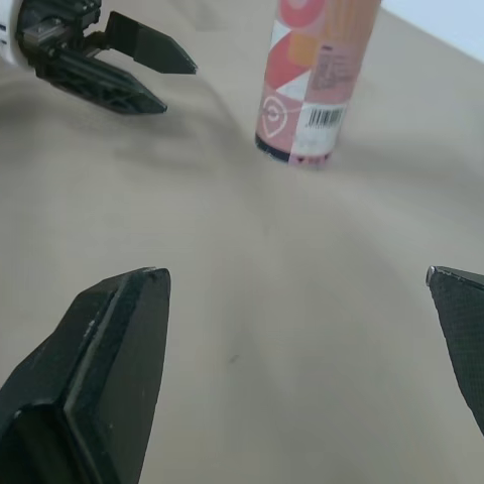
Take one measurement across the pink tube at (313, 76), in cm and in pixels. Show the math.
True size ≈ 6.5 cm
Edge pixels: (267, 65), (354, 87)
Apparent size = sqrt((354 - 267)^2 + (87 - 65)^2) = 90 px
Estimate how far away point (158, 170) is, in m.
0.29
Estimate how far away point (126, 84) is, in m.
0.26
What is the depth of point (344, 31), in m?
0.25
